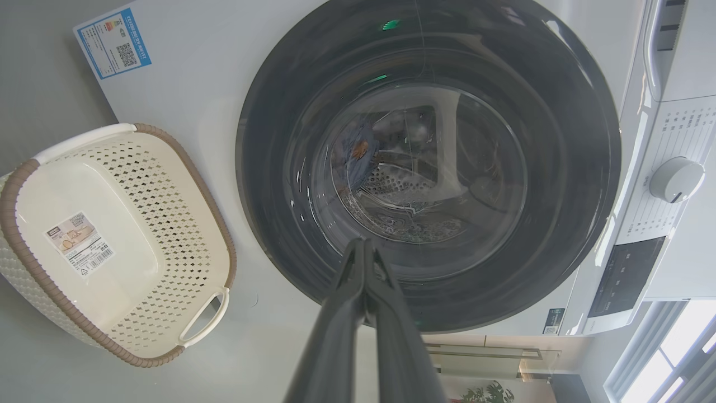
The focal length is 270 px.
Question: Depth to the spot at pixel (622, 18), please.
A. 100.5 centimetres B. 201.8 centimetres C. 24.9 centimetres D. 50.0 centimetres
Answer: C.

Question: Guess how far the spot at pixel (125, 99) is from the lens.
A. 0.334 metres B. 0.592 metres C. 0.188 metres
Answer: A.

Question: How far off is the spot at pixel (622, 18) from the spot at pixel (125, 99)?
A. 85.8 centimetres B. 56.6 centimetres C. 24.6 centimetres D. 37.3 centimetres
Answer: B.

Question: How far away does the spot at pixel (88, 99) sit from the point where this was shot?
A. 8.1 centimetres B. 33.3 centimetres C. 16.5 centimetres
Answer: B.

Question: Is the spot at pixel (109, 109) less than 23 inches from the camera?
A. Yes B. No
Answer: A.

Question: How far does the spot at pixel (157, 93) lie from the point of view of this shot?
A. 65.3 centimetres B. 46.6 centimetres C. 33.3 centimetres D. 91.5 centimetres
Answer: C.

